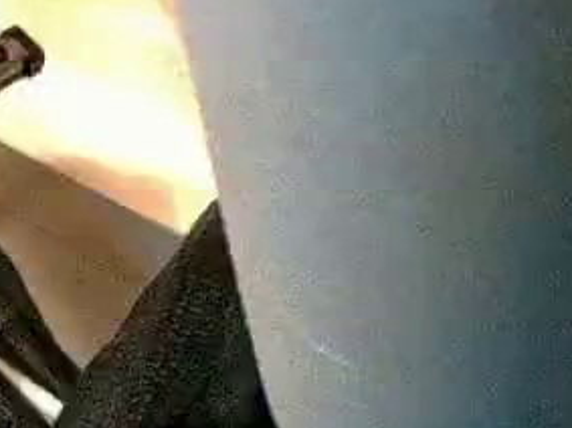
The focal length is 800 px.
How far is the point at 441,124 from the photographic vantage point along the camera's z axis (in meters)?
0.05

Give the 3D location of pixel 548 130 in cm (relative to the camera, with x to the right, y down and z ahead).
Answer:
(1.5, -0.5, 4.5)

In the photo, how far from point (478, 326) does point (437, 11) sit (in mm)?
25

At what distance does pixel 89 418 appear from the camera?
76 mm

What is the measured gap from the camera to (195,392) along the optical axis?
0.08 meters

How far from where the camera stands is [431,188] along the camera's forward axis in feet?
0.16

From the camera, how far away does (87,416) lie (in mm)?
77

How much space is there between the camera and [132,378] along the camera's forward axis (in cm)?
7.9

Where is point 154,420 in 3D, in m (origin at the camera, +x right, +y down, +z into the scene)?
(-0.011, 0.018, 0.075)

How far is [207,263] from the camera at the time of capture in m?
0.09

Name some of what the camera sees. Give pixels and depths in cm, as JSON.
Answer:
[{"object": "leg", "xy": [522, 87], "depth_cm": 4.3}]

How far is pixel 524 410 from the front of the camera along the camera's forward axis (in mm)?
62
